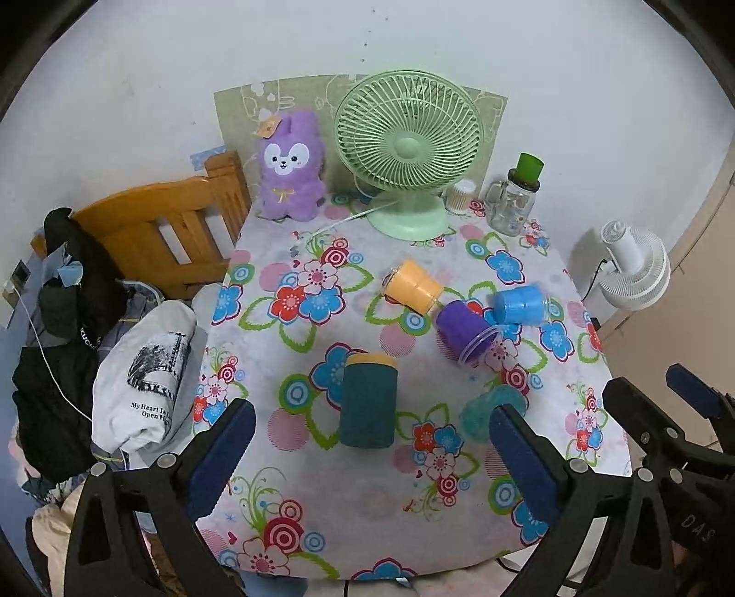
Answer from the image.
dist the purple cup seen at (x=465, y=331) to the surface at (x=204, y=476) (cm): 34.3
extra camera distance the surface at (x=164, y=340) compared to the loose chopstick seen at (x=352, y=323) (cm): Not in the image.
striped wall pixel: No striped wall visible.
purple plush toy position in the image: (x=288, y=169)
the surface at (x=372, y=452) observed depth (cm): 32.8
